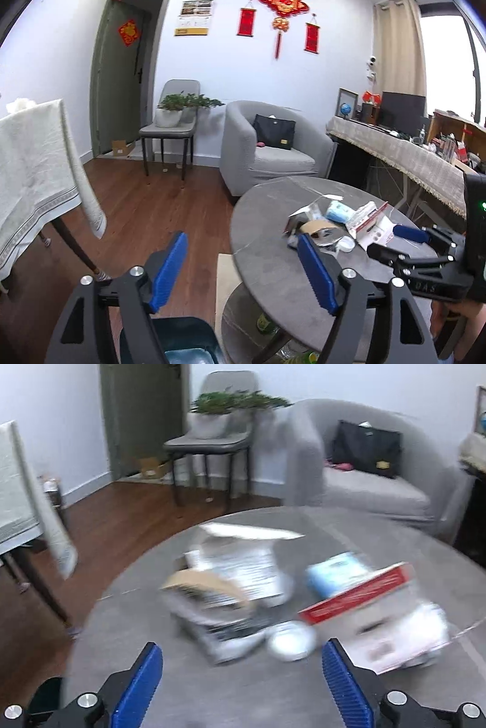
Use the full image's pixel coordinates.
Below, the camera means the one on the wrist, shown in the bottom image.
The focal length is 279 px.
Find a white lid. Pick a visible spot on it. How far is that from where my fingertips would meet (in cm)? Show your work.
Where the fingertips would meet: pixel (244, 646), depth ≈ 12.9 cm
White lid: pixel (290, 638), depth ≈ 19.9 cm
Ahead = object depth − fingertip depth = 19.9 − 12.9 = 7.0 cm
Right of the fingertips ≈ 3.5 cm
Down from the fingertips ≈ 1.4 cm
Total distance = √(ahead² + right² + down²) = √(7.0² + 3.5² + 1.4²) = 8.0 cm
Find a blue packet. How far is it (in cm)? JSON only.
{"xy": [337, 575], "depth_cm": 23.9}
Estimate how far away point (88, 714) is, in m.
0.062
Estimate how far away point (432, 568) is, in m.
0.284
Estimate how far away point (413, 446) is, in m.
1.000
